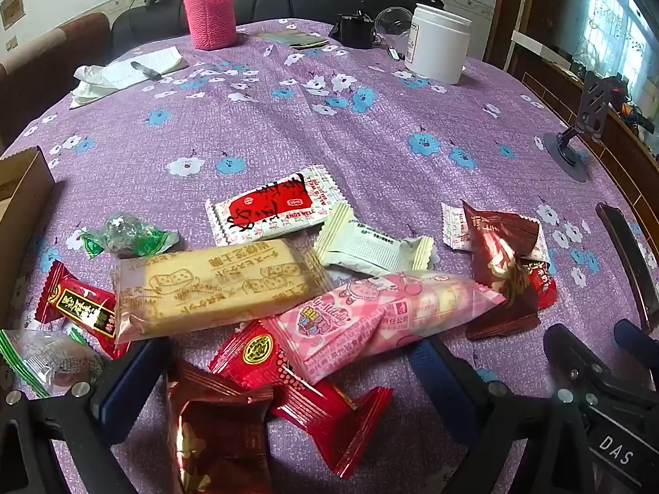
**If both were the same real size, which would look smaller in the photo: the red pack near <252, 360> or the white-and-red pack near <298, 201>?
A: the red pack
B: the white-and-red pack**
B

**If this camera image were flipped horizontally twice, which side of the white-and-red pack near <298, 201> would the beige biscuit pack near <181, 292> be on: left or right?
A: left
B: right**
A

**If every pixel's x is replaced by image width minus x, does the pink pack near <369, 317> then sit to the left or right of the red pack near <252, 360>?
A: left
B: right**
A

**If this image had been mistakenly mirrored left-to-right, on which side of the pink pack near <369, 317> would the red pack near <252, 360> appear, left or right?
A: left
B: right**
B

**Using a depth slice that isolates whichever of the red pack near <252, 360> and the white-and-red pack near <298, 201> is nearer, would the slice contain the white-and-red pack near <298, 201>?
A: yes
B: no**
B

